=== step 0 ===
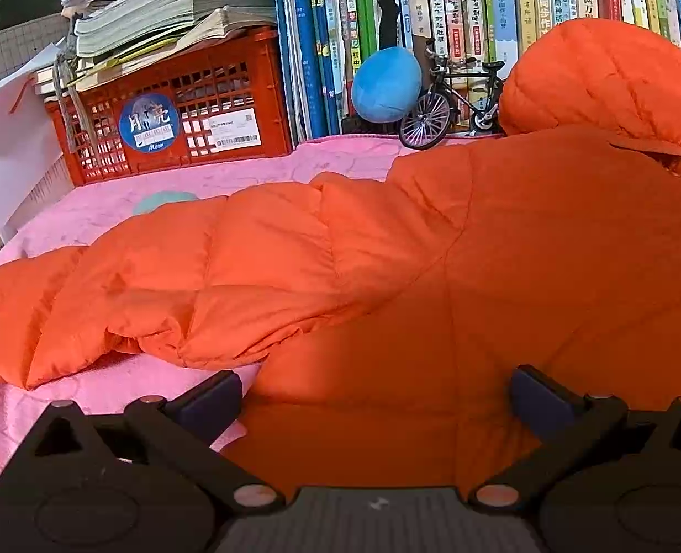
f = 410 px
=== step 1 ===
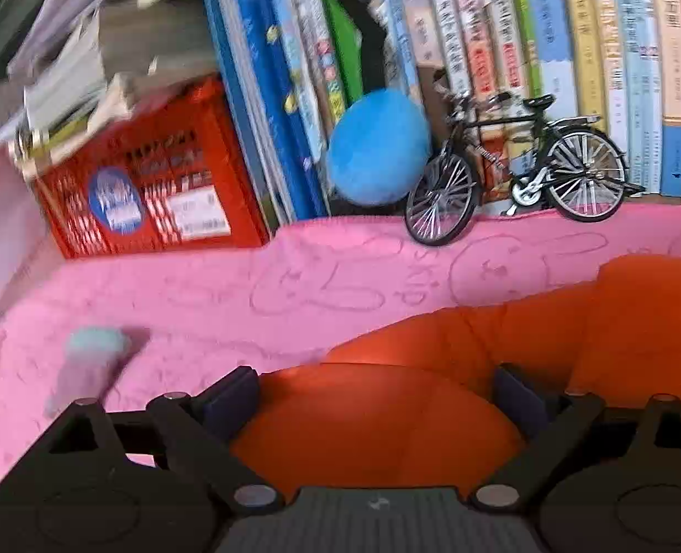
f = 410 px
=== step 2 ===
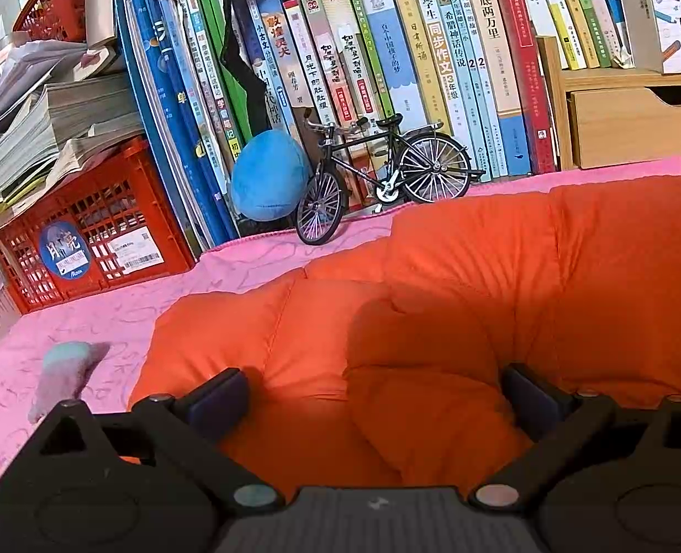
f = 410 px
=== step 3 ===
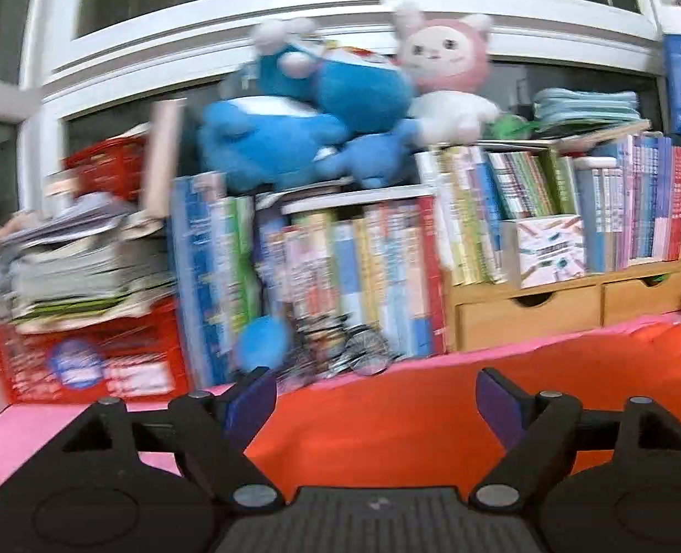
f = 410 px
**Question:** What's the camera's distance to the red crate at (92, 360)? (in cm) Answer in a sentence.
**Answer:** The z-distance from the camera to the red crate at (92, 360) is 51 centimetres.

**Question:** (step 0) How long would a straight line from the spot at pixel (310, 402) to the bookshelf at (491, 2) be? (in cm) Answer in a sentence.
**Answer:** Measured in 3D, the distance from the spot at pixel (310, 402) to the bookshelf at (491, 2) is 41 centimetres.

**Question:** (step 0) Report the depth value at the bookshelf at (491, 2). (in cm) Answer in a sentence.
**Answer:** Measured from the camera, the bookshelf at (491, 2) is 33 centimetres away.

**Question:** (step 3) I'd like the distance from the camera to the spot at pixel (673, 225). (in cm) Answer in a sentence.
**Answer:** Measured from the camera, the spot at pixel (673, 225) is 55 centimetres away.

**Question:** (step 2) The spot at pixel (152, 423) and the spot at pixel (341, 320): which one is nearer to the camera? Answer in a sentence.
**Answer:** Comparing the spot at pixel (152, 423) with the spot at pixel (341, 320), the nearer to the camera is the spot at pixel (152, 423).

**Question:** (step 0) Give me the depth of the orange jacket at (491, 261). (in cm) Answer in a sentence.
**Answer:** The camera depth at the orange jacket at (491, 261) is 17 centimetres.

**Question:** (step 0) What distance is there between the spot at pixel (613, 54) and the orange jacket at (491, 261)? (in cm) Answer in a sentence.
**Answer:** Between the spot at pixel (613, 54) and the orange jacket at (491, 261), the distance is 25 centimetres.

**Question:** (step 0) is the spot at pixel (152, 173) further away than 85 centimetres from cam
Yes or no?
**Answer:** No

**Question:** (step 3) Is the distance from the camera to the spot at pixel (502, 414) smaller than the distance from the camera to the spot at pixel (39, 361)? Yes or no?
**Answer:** Yes

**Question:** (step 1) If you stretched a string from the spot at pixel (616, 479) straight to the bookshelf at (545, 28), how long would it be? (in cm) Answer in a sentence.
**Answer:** As the crow flies, the spot at pixel (616, 479) to the bookshelf at (545, 28) is 29 centimetres.

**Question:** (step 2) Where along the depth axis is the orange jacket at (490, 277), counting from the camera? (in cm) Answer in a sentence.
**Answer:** Along the camera's viewing axis, the orange jacket at (490, 277) is 15 centimetres out.

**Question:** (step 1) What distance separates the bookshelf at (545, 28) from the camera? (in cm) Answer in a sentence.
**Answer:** The distance from the camera to the bookshelf at (545, 28) is 22 centimetres.

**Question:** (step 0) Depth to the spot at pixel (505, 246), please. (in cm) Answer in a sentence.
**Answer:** The photo places the spot at pixel (505, 246) at a depth of 17 centimetres.

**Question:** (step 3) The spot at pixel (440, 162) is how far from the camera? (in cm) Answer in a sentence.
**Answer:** The spot at pixel (440, 162) has a depth from the camera of 57 centimetres.

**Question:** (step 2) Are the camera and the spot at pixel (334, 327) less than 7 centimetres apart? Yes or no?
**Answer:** No

